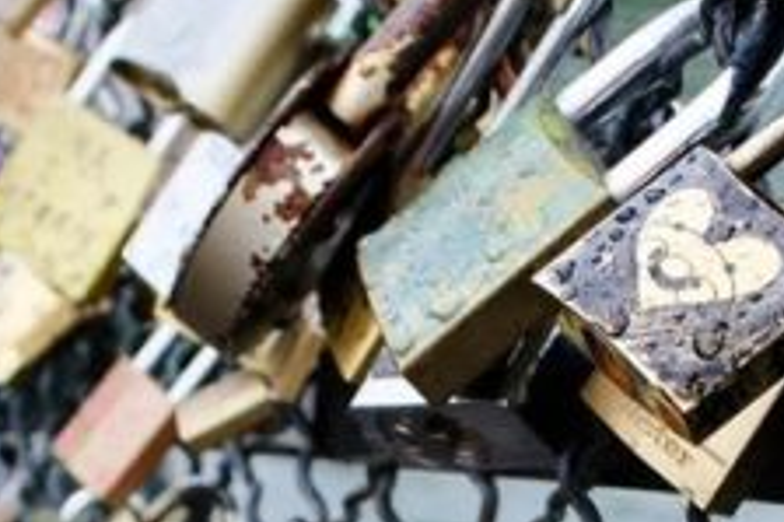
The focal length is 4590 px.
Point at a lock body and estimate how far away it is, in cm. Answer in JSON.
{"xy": [481, 246], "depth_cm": 72.4}
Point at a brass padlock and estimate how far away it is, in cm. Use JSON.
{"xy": [733, 264], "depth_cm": 66.0}
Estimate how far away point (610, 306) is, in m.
0.669
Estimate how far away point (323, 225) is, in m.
0.819
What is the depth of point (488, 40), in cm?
79.2
